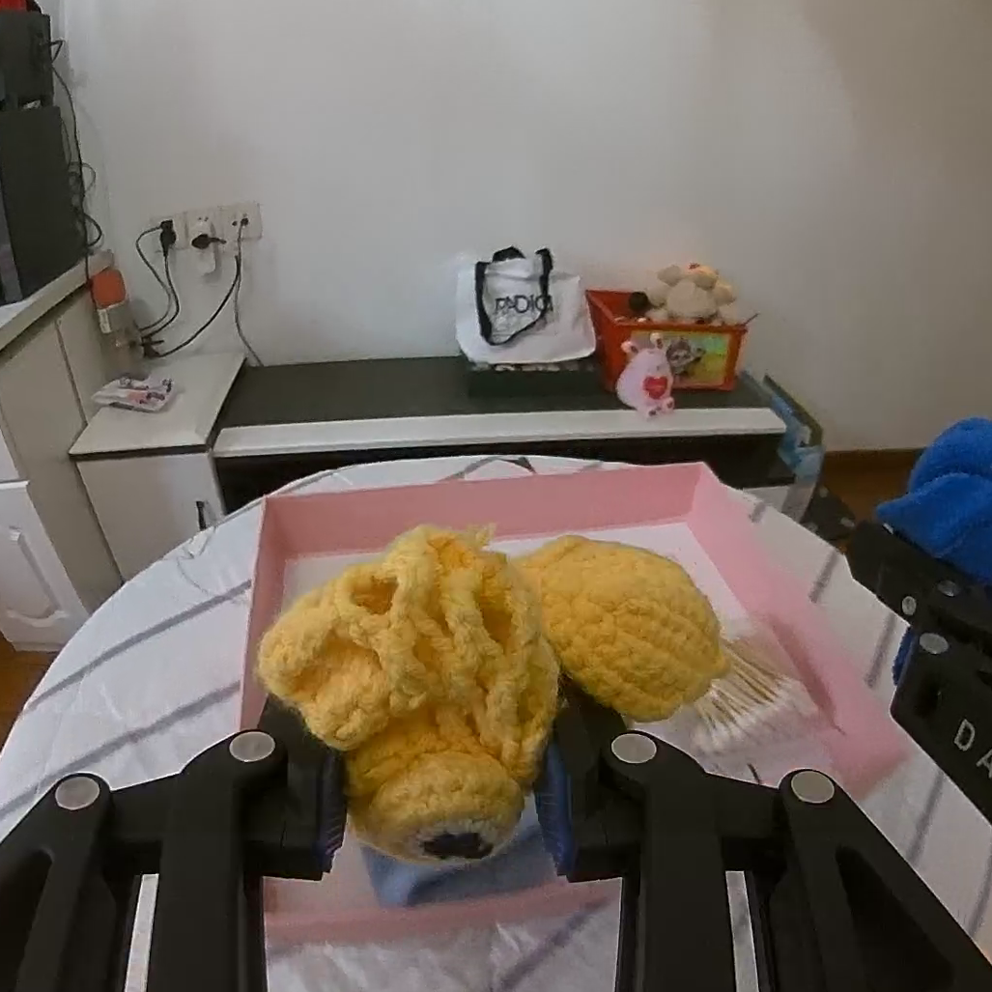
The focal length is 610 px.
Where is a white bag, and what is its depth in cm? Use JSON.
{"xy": [522, 308], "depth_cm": 125.6}
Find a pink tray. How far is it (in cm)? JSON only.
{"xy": [313, 535], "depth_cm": 42.5}
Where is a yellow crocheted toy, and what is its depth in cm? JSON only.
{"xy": [420, 666], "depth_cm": 8.2}
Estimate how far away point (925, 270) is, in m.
1.357
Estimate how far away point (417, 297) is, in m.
1.391
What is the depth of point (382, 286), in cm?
137.1
